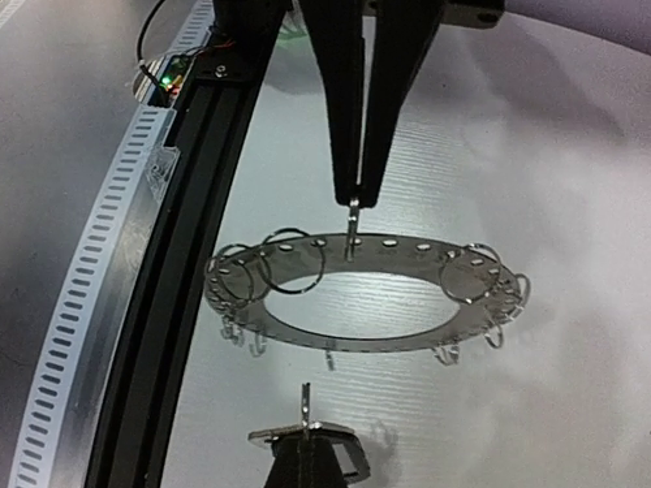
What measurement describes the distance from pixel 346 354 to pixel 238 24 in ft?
1.219

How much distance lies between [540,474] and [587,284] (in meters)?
0.180

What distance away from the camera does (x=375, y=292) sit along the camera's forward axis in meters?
0.359

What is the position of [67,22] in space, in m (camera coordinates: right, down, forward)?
(-0.378, -0.323, 0.521)

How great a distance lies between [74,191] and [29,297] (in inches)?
4.50

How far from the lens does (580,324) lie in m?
0.352

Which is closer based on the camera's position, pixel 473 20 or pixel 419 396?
pixel 473 20

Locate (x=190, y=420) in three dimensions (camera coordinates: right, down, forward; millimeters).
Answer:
(-98, 132, 303)

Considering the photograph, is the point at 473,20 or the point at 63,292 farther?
the point at 63,292

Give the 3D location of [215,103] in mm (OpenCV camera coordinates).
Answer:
(-117, -150, 451)

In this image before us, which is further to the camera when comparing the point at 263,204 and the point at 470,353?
the point at 263,204

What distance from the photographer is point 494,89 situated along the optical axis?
1.594 ft

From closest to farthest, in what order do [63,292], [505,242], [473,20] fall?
[473,20], [63,292], [505,242]

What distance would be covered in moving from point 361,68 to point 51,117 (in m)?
0.469

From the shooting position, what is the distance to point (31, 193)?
384mm

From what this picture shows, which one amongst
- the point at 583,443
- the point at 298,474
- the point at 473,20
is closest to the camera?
the point at 298,474

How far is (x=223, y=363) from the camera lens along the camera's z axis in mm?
325

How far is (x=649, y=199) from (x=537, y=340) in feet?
0.823

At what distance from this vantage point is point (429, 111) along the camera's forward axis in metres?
0.459

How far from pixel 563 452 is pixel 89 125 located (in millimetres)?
555

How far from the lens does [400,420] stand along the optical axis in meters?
0.312

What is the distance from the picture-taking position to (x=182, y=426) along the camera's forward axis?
0.300 m

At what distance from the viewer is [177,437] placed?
0.296 meters
